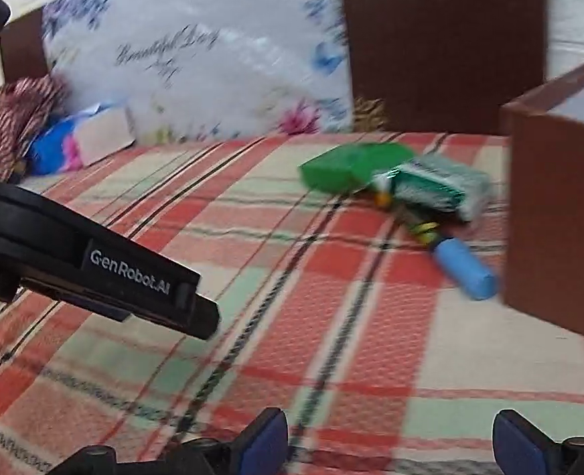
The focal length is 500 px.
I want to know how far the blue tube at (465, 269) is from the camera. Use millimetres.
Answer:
246 millimetres.
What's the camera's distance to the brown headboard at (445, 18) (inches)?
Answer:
17.2 inches.
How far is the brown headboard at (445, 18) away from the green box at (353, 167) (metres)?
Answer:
0.211 metres.
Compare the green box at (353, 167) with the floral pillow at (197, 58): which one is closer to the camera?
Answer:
The green box.
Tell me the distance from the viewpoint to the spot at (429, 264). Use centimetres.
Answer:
27.9 centimetres.
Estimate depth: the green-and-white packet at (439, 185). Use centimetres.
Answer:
29.5 centimetres.
